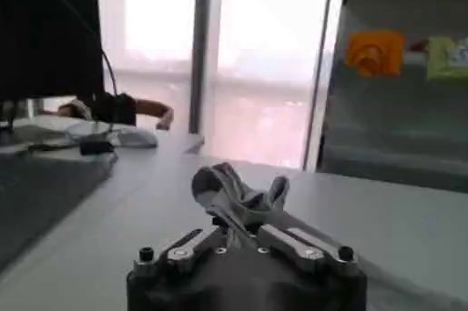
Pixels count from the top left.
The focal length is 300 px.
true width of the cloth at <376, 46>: 18 cm
